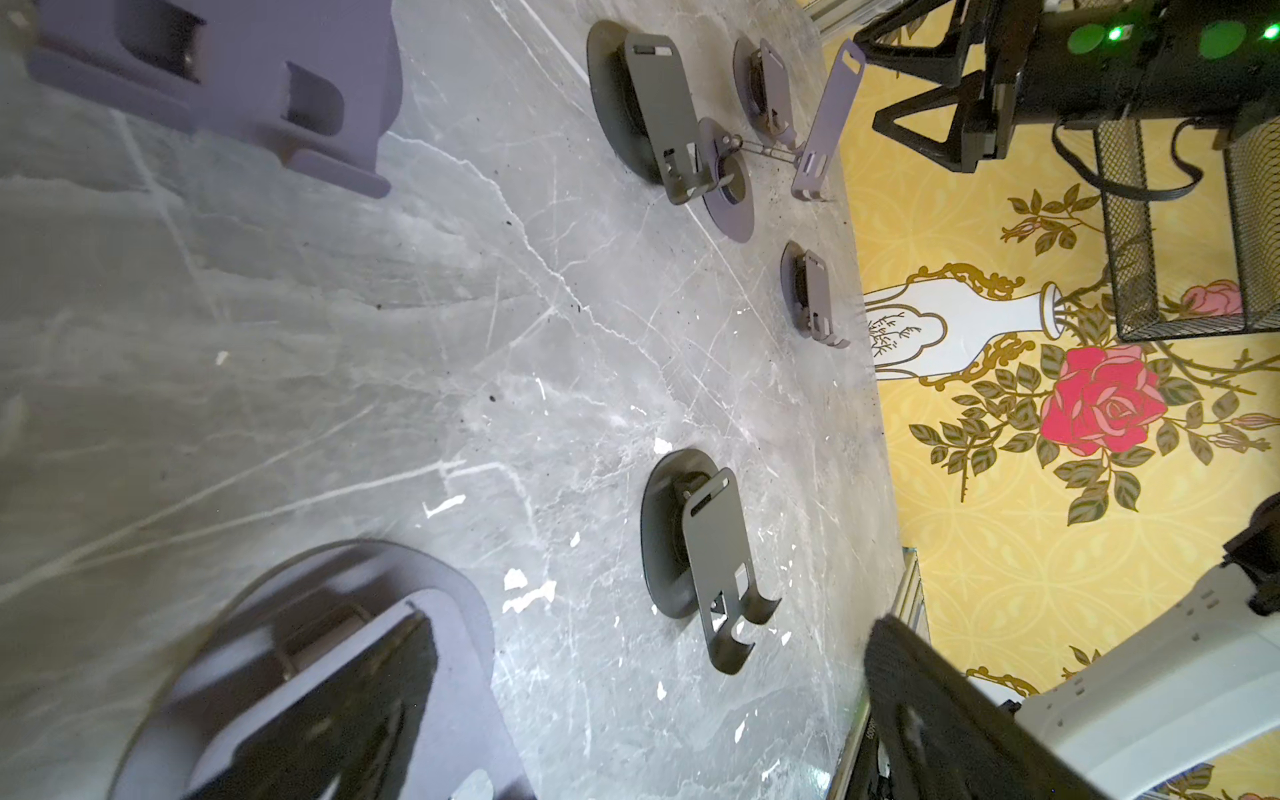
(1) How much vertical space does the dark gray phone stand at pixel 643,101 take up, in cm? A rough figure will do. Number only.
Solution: 2
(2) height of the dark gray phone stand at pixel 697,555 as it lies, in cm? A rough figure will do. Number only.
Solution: 2
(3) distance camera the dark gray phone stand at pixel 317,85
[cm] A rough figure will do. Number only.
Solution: 12
